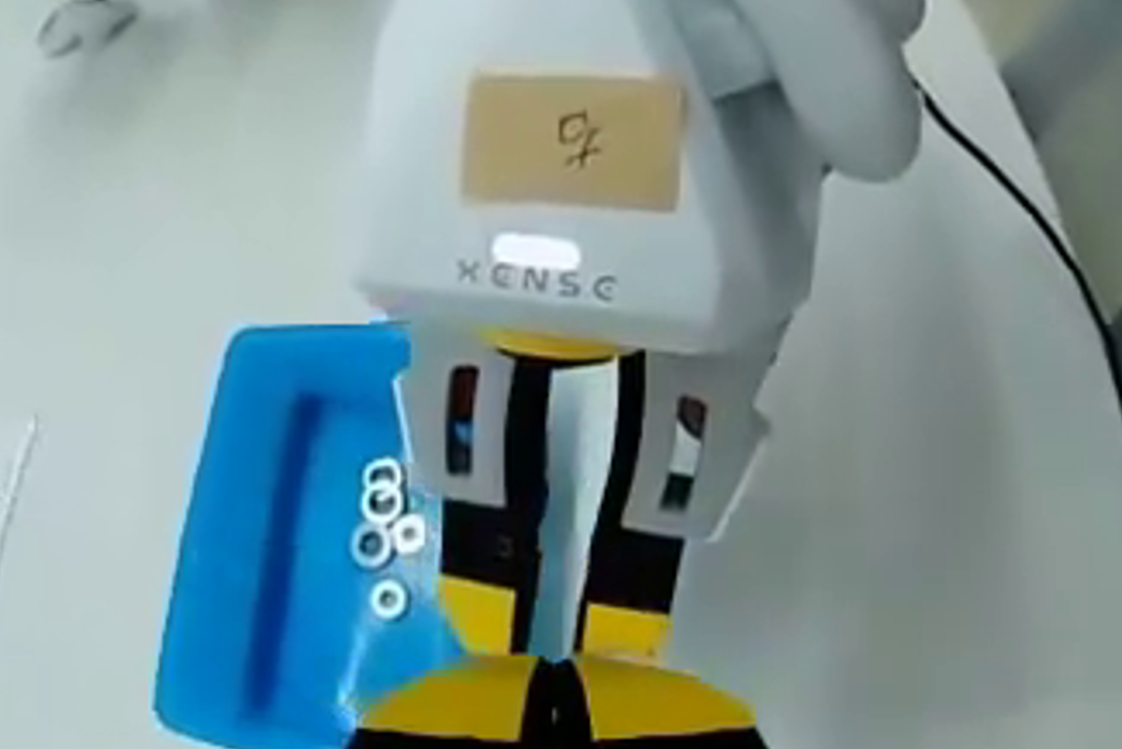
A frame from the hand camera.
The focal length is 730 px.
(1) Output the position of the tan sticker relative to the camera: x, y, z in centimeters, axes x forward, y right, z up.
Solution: (8.2, 0.5, 2.1)
